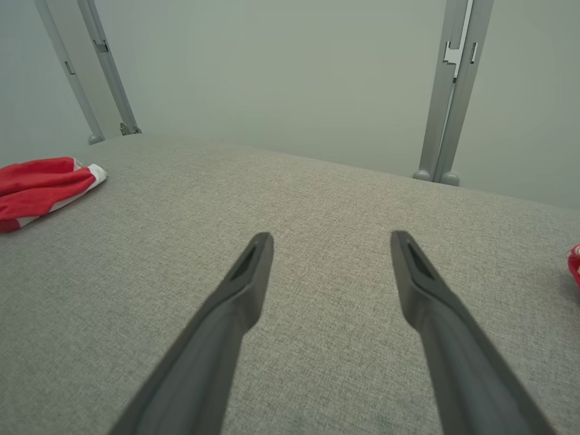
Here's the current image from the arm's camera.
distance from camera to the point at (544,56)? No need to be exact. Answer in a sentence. The point at (544,56) appears at a camera distance of 42 centimeters.
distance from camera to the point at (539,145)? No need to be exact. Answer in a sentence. The point at (539,145) appears at a camera distance of 48 centimeters.
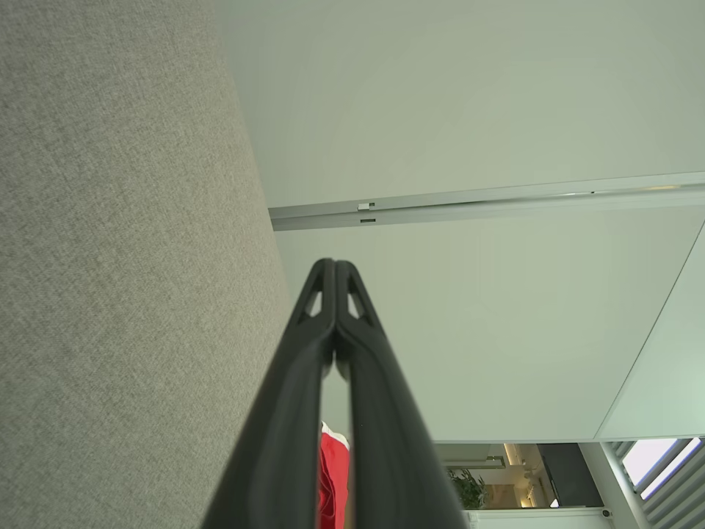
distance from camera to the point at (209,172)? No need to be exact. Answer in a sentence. The point at (209,172) appears at a camera distance of 27 centimeters.
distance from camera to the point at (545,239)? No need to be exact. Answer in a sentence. The point at (545,239) appears at a camera distance of 80 centimeters.
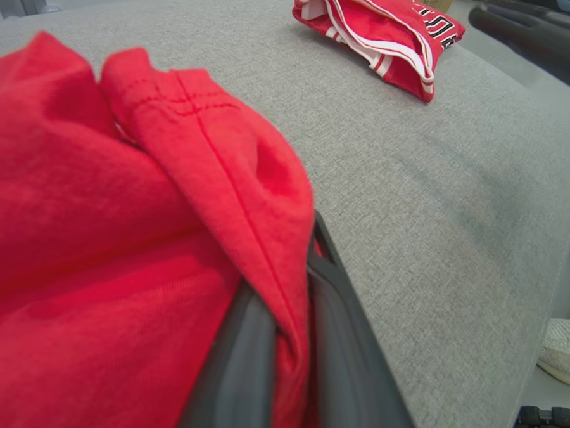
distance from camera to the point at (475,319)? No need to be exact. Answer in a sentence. The point at (475,319) appears at a camera distance of 17 centimeters.
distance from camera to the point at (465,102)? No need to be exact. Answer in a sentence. The point at (465,102) appears at a camera distance of 29 centimeters.
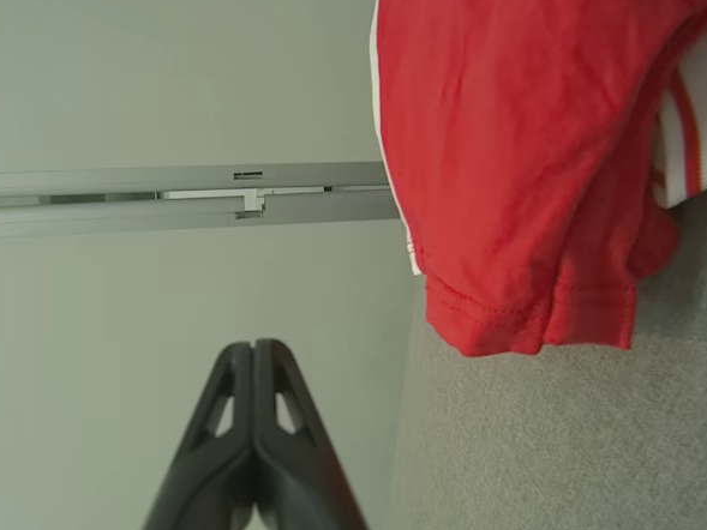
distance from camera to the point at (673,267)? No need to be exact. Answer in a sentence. The point at (673,267) appears at a camera distance of 18 centimeters.
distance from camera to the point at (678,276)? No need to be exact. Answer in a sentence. The point at (678,276) appears at a camera distance of 18 centimeters.
